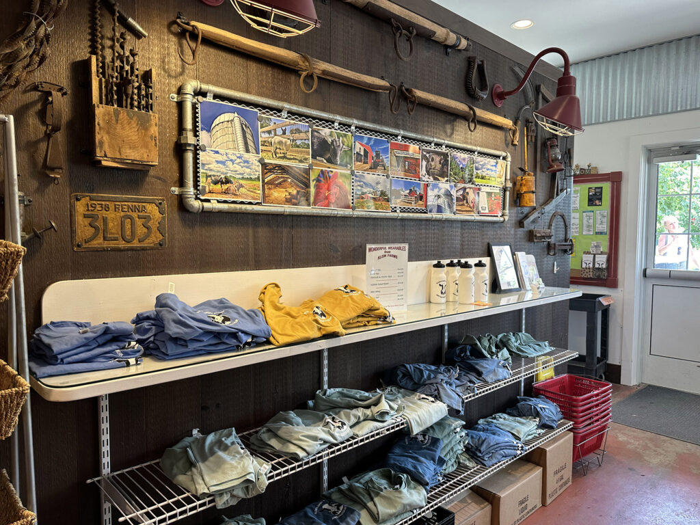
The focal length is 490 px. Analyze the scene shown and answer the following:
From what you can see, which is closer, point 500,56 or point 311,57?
point 311,57

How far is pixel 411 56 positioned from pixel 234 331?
174 centimetres

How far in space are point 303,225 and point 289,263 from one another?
18cm

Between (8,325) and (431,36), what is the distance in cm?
228

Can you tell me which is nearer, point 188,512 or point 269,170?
point 188,512

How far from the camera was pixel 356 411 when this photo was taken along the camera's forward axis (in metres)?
1.94

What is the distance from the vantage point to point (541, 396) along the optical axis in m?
3.19

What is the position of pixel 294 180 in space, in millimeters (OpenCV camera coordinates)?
(-232, -343, 2037)

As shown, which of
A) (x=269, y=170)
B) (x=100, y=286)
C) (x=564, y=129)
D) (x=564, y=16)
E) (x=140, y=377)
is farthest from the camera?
(x=564, y=16)

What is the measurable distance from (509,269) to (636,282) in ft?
7.67

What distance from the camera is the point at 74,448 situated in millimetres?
1547

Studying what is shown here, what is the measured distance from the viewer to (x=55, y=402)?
152cm

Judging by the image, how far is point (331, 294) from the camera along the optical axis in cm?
204

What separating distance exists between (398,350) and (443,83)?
1.48m

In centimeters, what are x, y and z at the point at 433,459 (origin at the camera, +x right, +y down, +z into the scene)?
(38, 90, 222)

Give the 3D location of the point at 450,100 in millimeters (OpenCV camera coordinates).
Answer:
(540, -872, 2641)

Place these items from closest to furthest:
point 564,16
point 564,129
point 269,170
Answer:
point 269,170, point 564,129, point 564,16

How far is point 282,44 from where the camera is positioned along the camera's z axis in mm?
1998

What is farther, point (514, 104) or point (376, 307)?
point (514, 104)

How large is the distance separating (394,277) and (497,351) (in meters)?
0.98

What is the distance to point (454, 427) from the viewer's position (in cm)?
243

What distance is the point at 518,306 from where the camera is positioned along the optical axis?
264 cm

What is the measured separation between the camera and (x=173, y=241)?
1.73 metres
